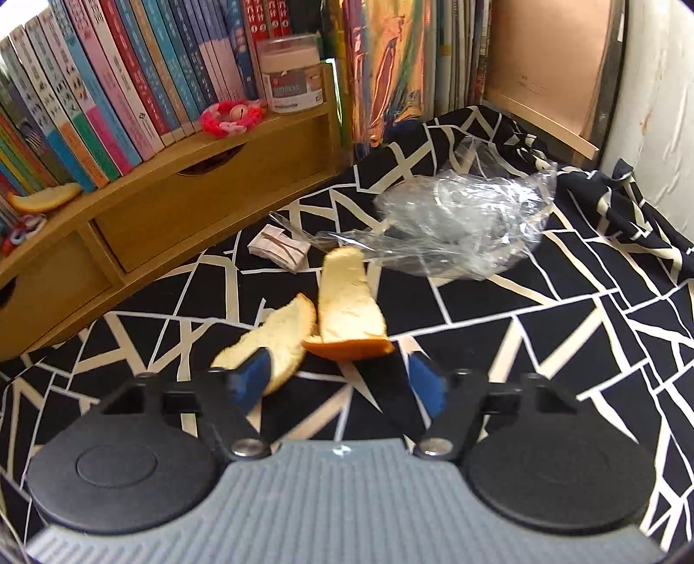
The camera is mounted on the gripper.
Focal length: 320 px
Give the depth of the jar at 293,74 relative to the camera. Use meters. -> 0.210 m
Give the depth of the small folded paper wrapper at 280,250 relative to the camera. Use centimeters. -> 21.6 cm
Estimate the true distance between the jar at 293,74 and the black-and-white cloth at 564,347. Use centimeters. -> 26.8 cm
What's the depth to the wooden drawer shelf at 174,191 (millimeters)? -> 220 mm
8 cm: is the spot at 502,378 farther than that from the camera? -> yep
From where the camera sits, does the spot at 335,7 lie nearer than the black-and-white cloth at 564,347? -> nope
